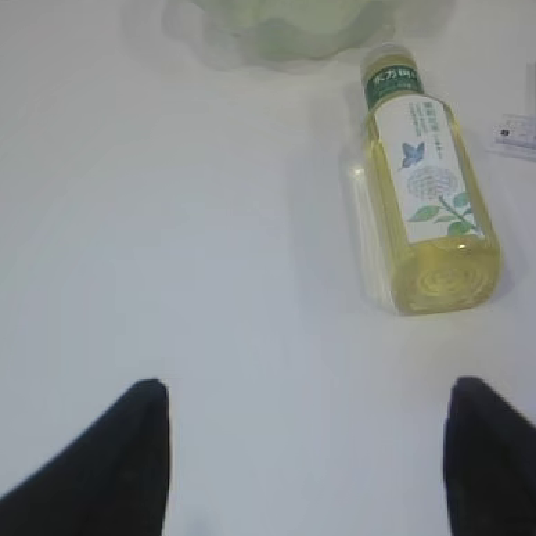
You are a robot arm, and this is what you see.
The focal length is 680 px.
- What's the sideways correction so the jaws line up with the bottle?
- right: 2.9 inches
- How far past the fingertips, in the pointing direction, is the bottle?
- 10.1 inches
